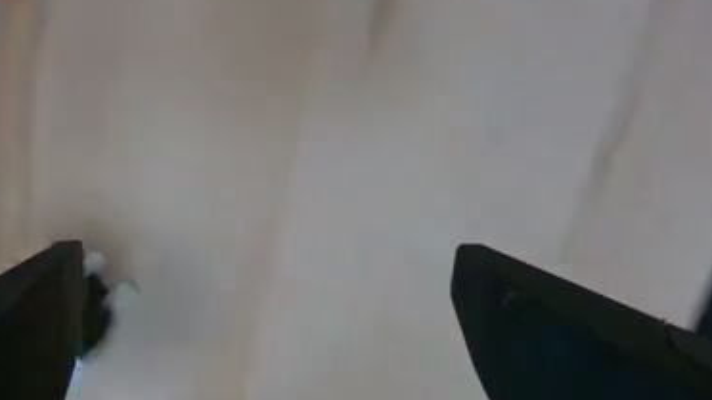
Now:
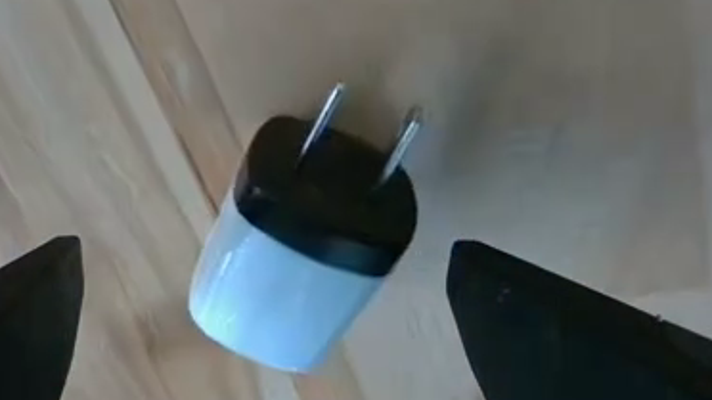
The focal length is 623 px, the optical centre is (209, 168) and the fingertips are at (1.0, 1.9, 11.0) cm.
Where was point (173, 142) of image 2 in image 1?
out of view
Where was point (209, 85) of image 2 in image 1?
[28, 207]
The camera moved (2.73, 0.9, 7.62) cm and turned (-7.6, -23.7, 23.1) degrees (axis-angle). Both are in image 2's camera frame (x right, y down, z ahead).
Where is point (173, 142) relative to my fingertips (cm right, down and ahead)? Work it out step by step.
In image 1: out of view, so can't triangulate
Depth by eye ≈ 12.3 cm
Right of the camera = (x − centre x) × depth ÷ focal length = (173 − 209) × 12.3 ÷ 623 = -0.7 cm
Down from the camera = (y − centre y) × depth ÷ focal length = (142 − 168) × 12.3 ÷ 623 = -0.5 cm
From the fingertips = (right, down, depth) − fingertips = (-0.7, -0.5, 12.3) − (1.0, 1.9, 11.0) = (-1.7, -2.4, 1.3) cm
Between the fingers? no
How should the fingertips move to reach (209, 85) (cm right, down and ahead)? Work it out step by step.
In image 1: (28, 207)
Lens distortion: small
With the camera's turn undone = (28, 207) rotated by (7.6, 23.7, -23.1) degrees = (297, 140)
Shift in x = 297 − 209 = 88 px
Pixels from centre = 297 − 209 = 88 px
Depth = (focal length × move right − pixels from centre × move ahead) ÷ shift = (623 × 2.73 − 88 × 7.62) ÷ 88 = (1700.79 − 670.56) ÷ 88 = 1030.23 ÷ 88 = 11.7 cm
Right of the camera = (x − centre x) × depth ÷ focal length = (209 − 209) × 11.7 ÷ 623 = 0.0 cm
Down from the camera = (y − centre y) × depth ÷ focal length = (85 − 168) × 11.7 ÷ 623 = -1.6 cm
From the fingertips = (right, down, depth) − fingertips = (0.0, -1.6, 11.7) − (1.0, 1.9, 11.0) = (-1.0, -3.5, 0.7) cm
Between the fingers? no
